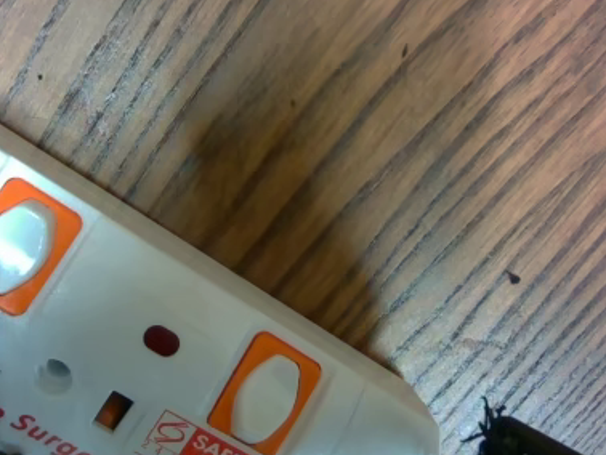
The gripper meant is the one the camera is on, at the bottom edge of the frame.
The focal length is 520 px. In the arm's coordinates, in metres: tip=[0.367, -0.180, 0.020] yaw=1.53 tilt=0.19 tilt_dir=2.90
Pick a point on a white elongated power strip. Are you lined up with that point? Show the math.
White elongated power strip: at (207, 425)
Where the gripper would land: (230, 422)
Gap right in the image ≈ -0.004 m
Gap up in the image ≈ -0.001 m
Image right, in the arm's axes = (cos(yaw), sin(yaw)) = (cos(1.53), sin(1.53)) = (0.041, 0.999)
Image up, in the arm's axes = (-sin(yaw), cos(yaw)) = (-0.999, 0.041)
Move = gap right × image right + gap up × image up = -0.004 × (0.041, 0.999) + (-0.001) × (-0.999, 0.041) = (0.001, -0.004) m
Goal = tip + move = (0.367, -0.180) + (0.001, -0.004) = (0.368, -0.184) m
Length of the move = √(0.001² + (-0.004)²) = 0.004 m
Lined up (within 0.02 m)? 0.004 < 0.02, so yes
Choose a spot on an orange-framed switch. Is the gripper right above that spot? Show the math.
Orange-framed switch: at (18, 196)
Where the gripper would land: (230, 422)
Gap right in the image ≈ -0.039 m
Gap up in the image ≈ 0.043 m
Image right, in the arm's axes = (cos(yaw), sin(yaw)) = (cos(1.53), sin(1.53)) = (0.041, 0.999)
Image up, in the arm's axes = (-sin(yaw), cos(yaw)) = (-0.999, 0.041)
Move = gap right × image right + gap up × image up = -0.039 × (0.041, 0.999) + 0.043 × (-0.999, 0.041) = (-0.045, -0.037) m
Goal = tip + move = (0.367, -0.180) + (-0.045, -0.037) = (0.322, -0.217) m
Length of the move = √((-0.045)² + (-0.037)²) = 0.058 m
Lined up (within 0.02 m)? 0.058 ≥ 0.02, so no
